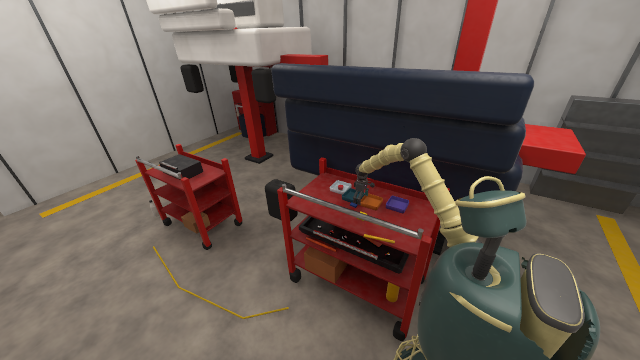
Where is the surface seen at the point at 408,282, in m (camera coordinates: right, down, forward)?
(0.557, 0.645, 1.603)

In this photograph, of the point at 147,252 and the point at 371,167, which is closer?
the point at 371,167

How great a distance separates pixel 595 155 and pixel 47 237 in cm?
607.7

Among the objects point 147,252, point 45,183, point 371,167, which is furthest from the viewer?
point 45,183

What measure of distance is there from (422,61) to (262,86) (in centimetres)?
221.8

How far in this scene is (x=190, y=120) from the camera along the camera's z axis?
501.5 cm

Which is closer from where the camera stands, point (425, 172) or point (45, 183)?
point (425, 172)

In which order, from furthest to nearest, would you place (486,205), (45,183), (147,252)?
(45,183) → (147,252) → (486,205)

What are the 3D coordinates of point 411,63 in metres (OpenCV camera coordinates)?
(1.297, -1.652, 3.609)

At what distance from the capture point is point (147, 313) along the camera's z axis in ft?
6.719

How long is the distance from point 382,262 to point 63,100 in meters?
4.555

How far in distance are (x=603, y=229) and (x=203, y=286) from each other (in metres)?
4.063

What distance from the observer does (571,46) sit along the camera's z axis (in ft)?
8.914

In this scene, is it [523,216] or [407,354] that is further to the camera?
[407,354]

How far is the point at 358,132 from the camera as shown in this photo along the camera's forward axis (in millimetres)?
1838

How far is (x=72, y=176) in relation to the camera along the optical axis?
371.4cm

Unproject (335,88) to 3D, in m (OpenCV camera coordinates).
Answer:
(0.105, -0.620, 1.724)

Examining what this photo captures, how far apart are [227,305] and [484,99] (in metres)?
2.290

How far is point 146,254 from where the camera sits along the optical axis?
8.528 feet

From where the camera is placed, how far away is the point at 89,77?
11.818ft

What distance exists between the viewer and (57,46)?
3.269m

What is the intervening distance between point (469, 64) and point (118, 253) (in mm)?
3573

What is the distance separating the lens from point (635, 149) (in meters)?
2.596
